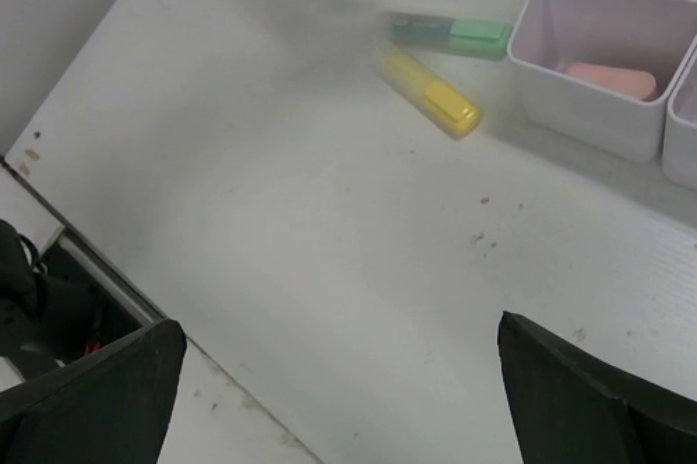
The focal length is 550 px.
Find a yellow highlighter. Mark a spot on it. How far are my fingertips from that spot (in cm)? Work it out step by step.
Where the fingertips would meet: at (339, 329), depth: about 14.9 cm
Yellow highlighter: at (426, 90), depth: about 40.5 cm
Ahead = object depth - fingertip depth = 40.5 - 14.9 = 25.6 cm
Right of the fingertips: about 5.5 cm
Down from the fingertips: about -14.3 cm
Total distance = sqrt(ahead^2 + right^2 + down^2) = sqrt(25.6^2 + 5.5^2 + (-14.3)^2) = 29.8 cm
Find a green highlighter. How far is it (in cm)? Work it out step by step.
Position in the image: (482, 38)
Edge pixels: (446, 52), (450, 17)
Span in pixels = sqrt((450 - 446)^2 + (52 - 17)^2) = 35 px
Physical span: about 2.5 cm
Distance = focal length * physical span / span in pixels = 550 * 2.5 / 35 = 39.3 cm
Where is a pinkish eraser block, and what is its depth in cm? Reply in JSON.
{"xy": [630, 83], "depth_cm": 31.3}
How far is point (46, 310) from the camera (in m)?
0.43
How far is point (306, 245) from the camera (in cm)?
42.3
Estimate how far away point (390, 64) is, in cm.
43.3
